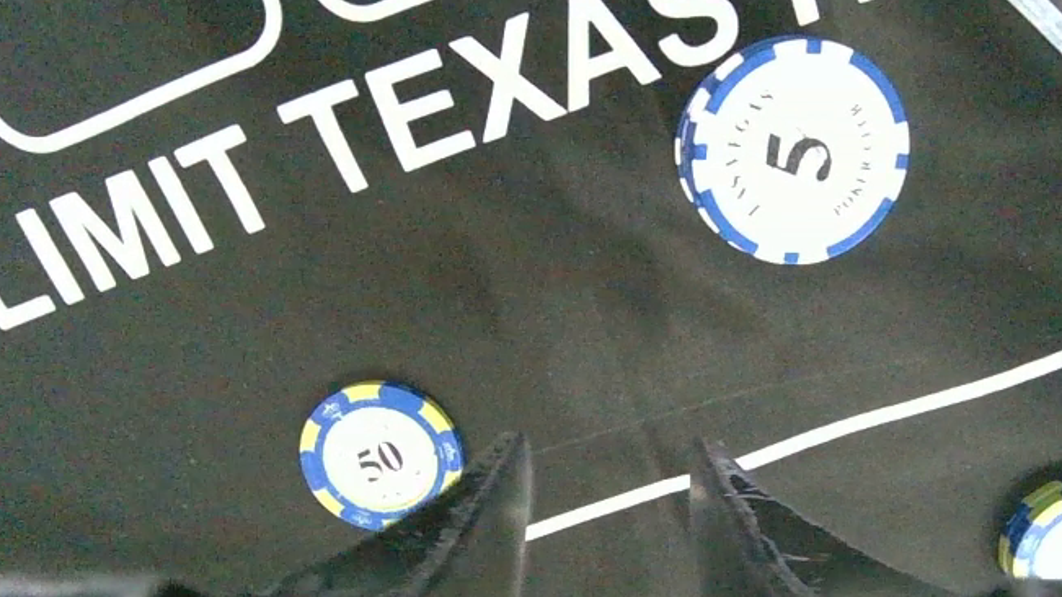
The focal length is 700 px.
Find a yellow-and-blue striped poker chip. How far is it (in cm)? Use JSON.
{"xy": [379, 437], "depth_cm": 17.5}
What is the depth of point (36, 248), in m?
0.16
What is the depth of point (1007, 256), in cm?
16.6
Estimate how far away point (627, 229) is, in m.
0.16
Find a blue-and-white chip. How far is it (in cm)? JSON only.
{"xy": [792, 139], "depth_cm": 12.8}
